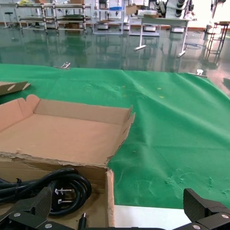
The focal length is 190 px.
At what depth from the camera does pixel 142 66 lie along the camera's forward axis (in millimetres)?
2853

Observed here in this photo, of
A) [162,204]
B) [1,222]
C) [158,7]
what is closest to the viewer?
[1,222]

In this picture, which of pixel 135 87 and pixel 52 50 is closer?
pixel 135 87

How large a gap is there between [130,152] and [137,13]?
3.229 metres

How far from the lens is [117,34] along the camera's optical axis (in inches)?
178.08

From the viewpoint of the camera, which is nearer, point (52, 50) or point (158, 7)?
point (158, 7)

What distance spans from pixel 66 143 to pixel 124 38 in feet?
14.083

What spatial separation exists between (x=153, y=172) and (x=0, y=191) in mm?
219

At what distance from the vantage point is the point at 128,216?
238 mm

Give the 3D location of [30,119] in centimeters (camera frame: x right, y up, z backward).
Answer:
(-18.9, -1.0, -41.8)

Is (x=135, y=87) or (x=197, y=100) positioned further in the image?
(x=135, y=87)

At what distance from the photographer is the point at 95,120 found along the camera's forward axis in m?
0.423

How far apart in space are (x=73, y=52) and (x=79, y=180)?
3.531m

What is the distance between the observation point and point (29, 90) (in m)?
0.562

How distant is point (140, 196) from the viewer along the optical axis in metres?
0.264

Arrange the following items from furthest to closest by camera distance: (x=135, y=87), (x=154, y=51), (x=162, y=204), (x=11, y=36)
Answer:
(x=11, y=36), (x=154, y=51), (x=135, y=87), (x=162, y=204)

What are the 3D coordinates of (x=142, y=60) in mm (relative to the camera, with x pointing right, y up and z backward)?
(442, 900, -3089)

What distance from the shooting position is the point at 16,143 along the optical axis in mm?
312

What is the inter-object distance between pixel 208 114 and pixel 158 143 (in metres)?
0.179

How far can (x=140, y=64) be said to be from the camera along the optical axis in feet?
9.610

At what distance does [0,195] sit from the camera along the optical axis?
238 millimetres

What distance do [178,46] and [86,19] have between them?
2.482m

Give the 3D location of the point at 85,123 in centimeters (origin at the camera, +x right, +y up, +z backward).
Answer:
(-6.5, -1.8, -40.8)
